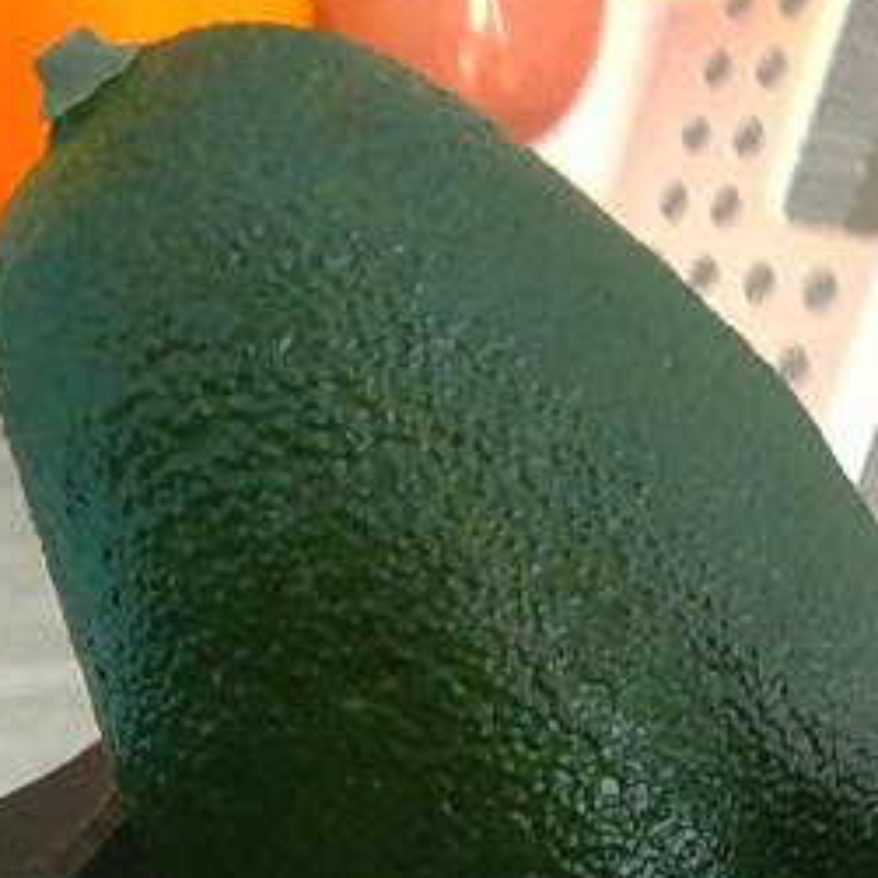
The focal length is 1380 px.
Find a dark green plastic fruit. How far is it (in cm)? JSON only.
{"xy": [494, 620], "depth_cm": 8.2}
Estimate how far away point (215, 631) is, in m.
0.08
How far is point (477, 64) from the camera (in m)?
0.23
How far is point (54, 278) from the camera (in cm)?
8.7
